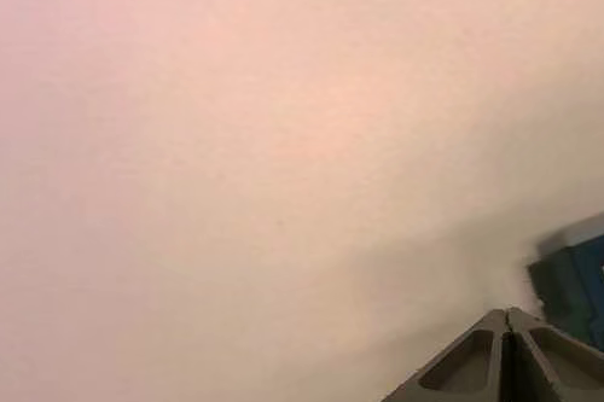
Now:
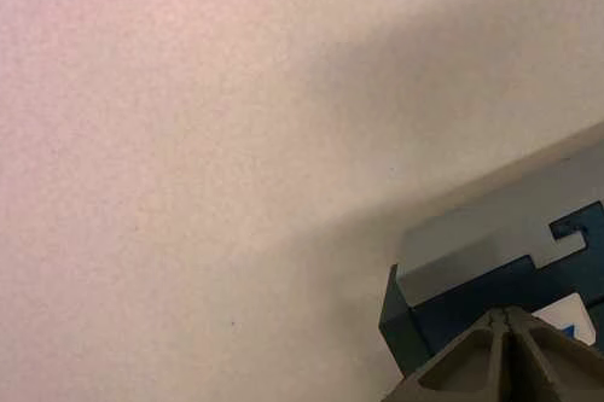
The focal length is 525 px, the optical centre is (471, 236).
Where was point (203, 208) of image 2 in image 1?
[409, 222]
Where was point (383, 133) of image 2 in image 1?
[526, 186]
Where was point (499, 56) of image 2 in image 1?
[599, 146]
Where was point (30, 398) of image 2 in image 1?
[271, 339]
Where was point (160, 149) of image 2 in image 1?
[389, 183]
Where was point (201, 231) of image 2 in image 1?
[404, 236]
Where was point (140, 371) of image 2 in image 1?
[347, 327]
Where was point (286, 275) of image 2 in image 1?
[454, 270]
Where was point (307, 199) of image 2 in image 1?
[474, 222]
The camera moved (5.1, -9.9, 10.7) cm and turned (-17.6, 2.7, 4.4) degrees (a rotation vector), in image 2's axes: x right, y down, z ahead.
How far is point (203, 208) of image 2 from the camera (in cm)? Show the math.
In image 1: (409, 222)
Lens distortion: small
With the camera's turn undone = (409, 222) rotated by (17.6, -2.7, -4.4) degrees = (372, 60)
Parallax in x = 372 - 203 = 169 px
Pixels from centre = 372 - 471 = -99 px
Depth = (focal length × move right - pixels from centre × move ahead) / parallax = (525 × 5.1 - (-99) × 10.7) / 169 = (2677.5 - (-1059.3)) / 169 = 3736.8 / 169 = 22.1 cm
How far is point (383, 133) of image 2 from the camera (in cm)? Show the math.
In image 1: (526, 186)
Lens distortion: small
With the camera's turn undone = (526, 186) rotated by (17.6, -2.7, -4.4) degrees = (494, 10)
Parallax in y = 10 - 133 = -123 px
Pixels from centre = 10 - 236 = -226 px
Depth = (focal length × move down - pixels from centre × move ahead) / parallax = (525 × (-9.9) - (-226) × 10.7) / (-123) = (-5197.5 - (-2418.2)) / (-123) = -2779.3 / (-123) = 22.6 cm
